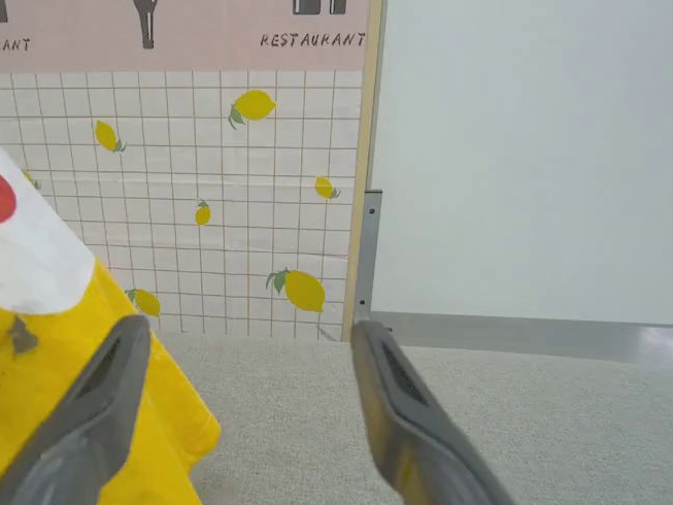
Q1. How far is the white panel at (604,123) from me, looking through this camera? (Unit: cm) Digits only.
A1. 113.4

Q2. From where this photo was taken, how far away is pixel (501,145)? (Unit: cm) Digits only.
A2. 114.1

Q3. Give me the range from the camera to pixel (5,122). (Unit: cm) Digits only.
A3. 88.6

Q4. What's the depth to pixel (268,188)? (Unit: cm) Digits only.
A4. 96.0

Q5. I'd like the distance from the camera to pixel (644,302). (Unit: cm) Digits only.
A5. 128.0

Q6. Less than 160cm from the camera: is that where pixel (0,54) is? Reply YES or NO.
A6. YES

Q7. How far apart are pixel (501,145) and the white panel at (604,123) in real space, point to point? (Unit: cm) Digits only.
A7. 19.4

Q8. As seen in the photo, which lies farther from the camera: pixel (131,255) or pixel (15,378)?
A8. pixel (131,255)

